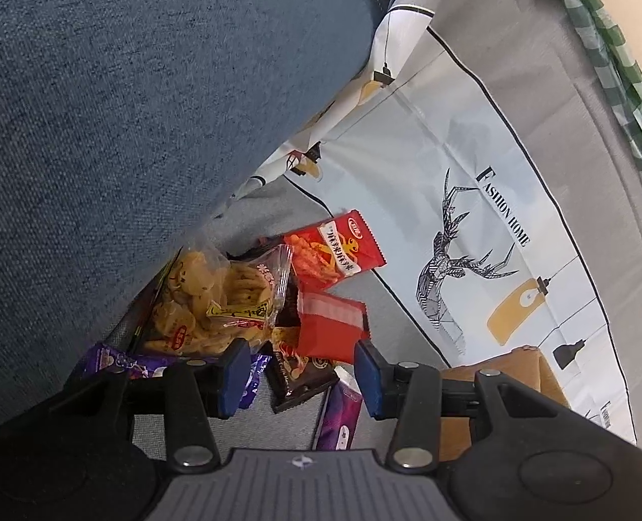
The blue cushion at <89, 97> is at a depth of 0.061 metres.
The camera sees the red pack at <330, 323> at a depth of 0.264 metres.
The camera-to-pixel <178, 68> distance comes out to 0.085 metres.
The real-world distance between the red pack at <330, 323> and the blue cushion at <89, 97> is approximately 0.225 metres.
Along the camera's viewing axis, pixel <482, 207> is 0.467 metres out.
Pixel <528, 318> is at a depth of 0.533 metres.
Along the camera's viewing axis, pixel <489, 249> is 0.487 metres out.
